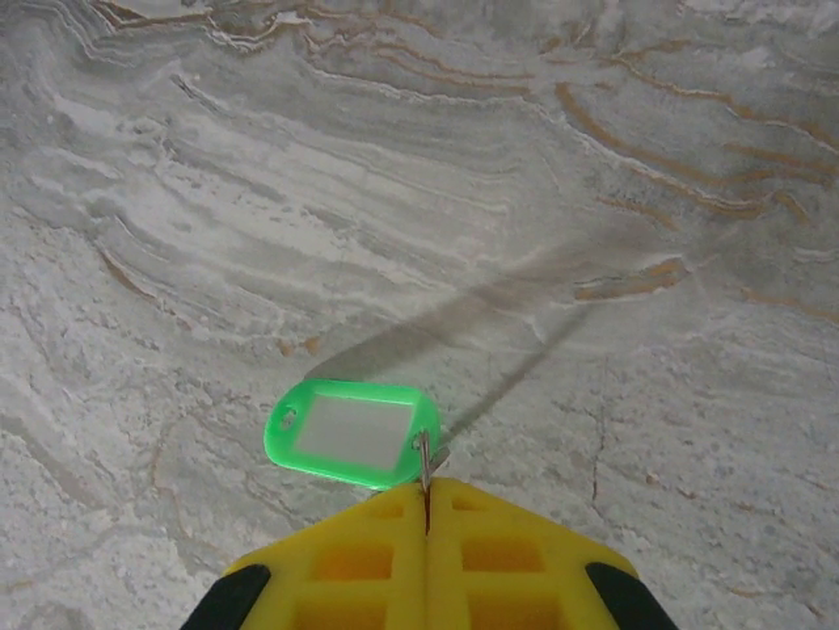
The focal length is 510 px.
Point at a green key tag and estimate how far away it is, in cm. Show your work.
Position in the image: (351, 433)
Endpoints: (264, 425), (440, 443)
Apparent size = sqrt((440 - 264)^2 + (443 - 425)^2) = 177 px
Physical size ≈ 4.4 cm
Depth = focal length * physical size / apparent size = 510 * 4.4 / 177 = 12.7 cm
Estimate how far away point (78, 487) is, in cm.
14.3
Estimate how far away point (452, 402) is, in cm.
12.0
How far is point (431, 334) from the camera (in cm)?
12.3
